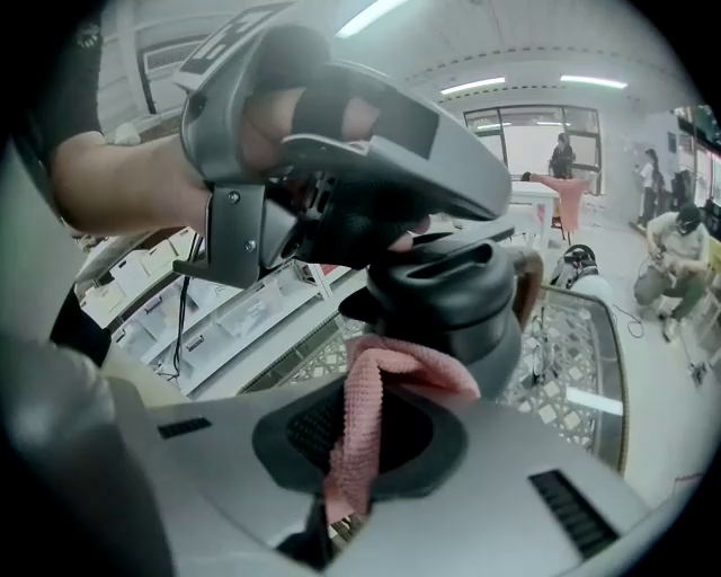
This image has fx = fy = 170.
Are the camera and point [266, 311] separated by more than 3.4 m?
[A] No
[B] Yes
A
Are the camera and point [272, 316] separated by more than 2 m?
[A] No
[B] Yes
A
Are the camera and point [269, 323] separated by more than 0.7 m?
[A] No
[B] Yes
B
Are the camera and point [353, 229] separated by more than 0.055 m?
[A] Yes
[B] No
A
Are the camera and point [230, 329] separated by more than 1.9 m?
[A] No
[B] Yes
A
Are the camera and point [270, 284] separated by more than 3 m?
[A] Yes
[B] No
B
